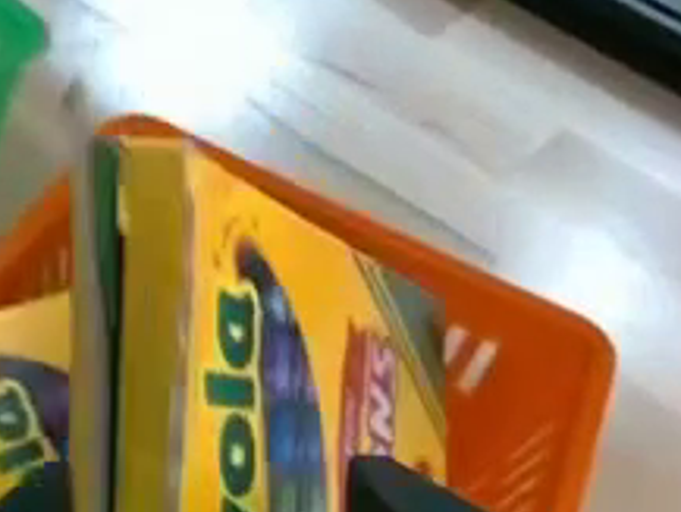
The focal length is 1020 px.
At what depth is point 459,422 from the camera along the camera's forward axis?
216 mm

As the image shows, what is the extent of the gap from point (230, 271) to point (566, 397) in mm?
122

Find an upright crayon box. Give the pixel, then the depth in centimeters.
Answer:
(236, 507), 9.3 centimeters

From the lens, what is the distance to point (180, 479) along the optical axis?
86 mm

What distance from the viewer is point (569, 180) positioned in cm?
34.7

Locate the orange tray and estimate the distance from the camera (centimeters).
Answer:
(519, 365), 21.2 centimeters

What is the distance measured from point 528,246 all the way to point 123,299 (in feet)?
0.793

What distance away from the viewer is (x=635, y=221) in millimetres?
342

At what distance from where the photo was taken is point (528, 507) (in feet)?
0.625

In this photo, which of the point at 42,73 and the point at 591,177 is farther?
the point at 591,177

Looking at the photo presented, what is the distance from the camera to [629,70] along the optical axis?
40.1 centimetres

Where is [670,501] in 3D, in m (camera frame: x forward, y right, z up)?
(0.269, 0.080, -0.061)

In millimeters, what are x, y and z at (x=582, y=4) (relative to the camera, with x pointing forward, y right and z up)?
(404, 85, 90)

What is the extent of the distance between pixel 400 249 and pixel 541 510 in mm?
58

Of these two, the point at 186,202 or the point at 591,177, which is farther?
the point at 591,177

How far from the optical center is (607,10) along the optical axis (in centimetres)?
40.2

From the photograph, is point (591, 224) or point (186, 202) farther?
point (591, 224)

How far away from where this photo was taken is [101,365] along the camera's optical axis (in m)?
0.088

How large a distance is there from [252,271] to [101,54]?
23.8cm
